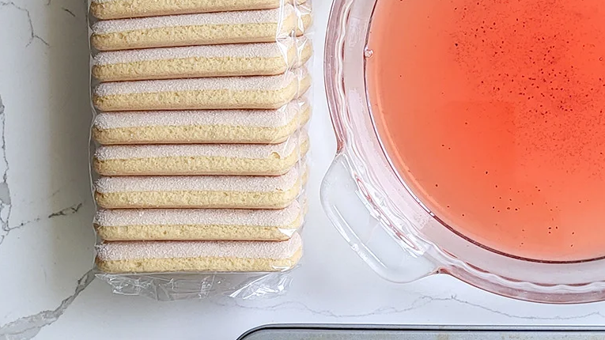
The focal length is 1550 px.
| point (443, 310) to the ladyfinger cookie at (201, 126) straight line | 6.4 inches |
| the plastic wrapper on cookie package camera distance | 31.1 inches |
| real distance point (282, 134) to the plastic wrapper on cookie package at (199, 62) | 2.2 inches |
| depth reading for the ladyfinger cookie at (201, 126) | 31.1 inches |
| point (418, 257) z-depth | 31.7 inches |
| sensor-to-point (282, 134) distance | 31.1 inches |
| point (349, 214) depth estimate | 31.7 inches |
